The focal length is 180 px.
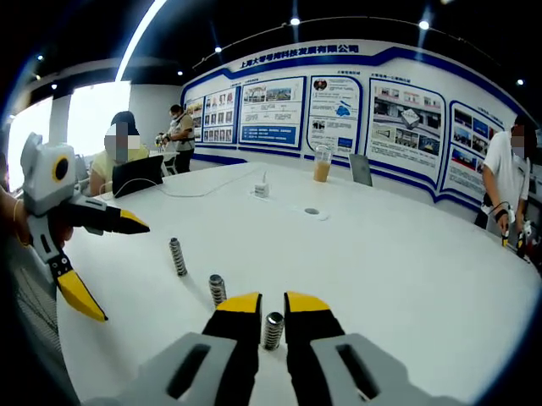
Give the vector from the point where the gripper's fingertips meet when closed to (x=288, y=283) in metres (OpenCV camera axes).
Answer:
(0.016, 0.041, 0.103)

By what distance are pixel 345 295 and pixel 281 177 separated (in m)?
0.693

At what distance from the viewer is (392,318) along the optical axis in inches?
6.32

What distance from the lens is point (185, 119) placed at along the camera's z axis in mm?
2044

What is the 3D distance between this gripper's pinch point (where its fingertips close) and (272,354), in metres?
0.080

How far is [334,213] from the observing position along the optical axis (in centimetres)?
47.4

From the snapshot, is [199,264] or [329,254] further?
[329,254]

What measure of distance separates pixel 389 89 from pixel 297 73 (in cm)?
123.3

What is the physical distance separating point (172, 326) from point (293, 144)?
2449 millimetres

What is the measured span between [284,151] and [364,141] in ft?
3.693

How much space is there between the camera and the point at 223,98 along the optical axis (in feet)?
9.201

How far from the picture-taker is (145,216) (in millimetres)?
362

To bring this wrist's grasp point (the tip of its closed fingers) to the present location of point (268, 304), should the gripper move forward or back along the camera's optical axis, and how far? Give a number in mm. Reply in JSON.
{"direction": "forward", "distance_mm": 68}

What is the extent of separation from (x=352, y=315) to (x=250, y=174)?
2.510 ft

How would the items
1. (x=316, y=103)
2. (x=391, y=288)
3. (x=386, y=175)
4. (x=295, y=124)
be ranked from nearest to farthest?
(x=391, y=288) < (x=386, y=175) < (x=316, y=103) < (x=295, y=124)

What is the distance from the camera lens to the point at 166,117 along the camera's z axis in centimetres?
357.9

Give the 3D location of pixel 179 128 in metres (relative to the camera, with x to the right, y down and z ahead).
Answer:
(-1.334, -1.151, 2.087)

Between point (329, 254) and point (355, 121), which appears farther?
point (355, 121)

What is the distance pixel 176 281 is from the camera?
0.205 metres

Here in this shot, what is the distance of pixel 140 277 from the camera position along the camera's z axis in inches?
7.58

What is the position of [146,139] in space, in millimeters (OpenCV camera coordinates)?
(-3211, -1761, 3372)

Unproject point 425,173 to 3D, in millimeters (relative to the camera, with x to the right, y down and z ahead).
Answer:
(1681, -393, 1416)

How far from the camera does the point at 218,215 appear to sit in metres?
0.409

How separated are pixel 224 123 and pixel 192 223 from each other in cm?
316.4

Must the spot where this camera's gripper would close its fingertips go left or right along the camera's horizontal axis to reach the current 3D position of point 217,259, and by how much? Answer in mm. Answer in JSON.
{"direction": "left", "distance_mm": 94}

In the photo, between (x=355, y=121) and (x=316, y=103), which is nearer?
(x=355, y=121)

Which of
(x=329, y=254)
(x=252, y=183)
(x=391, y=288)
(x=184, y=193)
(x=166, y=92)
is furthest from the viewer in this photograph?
(x=166, y=92)
